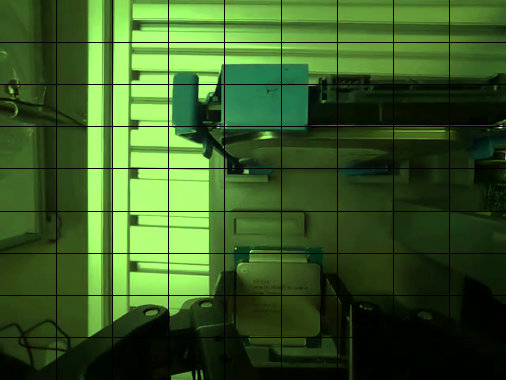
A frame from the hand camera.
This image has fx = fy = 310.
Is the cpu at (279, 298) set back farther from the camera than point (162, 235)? No
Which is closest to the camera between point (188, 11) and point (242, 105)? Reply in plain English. Looking at point (188, 11) and point (242, 105), the camera sits closer to point (242, 105).
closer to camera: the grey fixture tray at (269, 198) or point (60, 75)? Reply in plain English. In the depth comparison of the grey fixture tray at (269, 198) and point (60, 75), the closer one is the grey fixture tray at (269, 198).
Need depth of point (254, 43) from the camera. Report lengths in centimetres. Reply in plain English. Point (254, 43) has a depth from the camera of 24.7 cm.
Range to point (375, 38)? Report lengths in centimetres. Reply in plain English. The distance between the lens and point (375, 38) is 24.2 cm.
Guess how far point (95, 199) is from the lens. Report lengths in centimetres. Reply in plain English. The range from the camera to point (95, 199) is 25.8 cm.
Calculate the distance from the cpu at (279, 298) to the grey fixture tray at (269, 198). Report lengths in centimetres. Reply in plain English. The Euclidean distance from the cpu at (279, 298) to the grey fixture tray at (269, 198) measures 11.1 cm.
